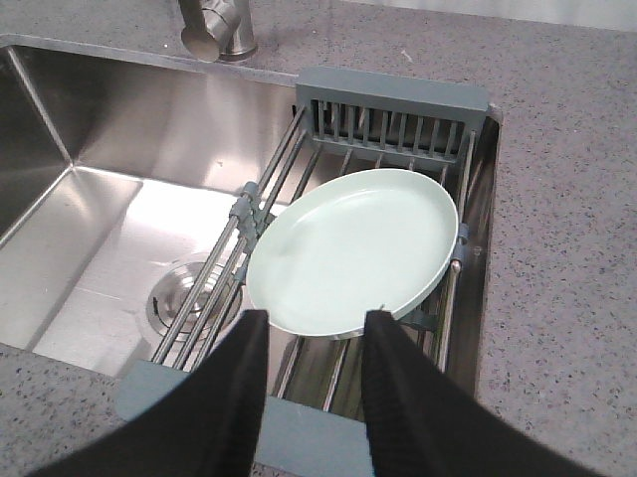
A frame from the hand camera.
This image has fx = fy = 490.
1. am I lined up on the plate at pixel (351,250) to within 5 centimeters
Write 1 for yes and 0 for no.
0
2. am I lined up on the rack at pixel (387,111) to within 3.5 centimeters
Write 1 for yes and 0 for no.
0
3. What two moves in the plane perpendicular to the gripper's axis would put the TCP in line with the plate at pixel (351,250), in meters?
right 0.033, then down 0.098
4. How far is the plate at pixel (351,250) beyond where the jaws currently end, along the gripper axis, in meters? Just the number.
0.270
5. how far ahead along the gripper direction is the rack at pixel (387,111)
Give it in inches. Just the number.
15.2
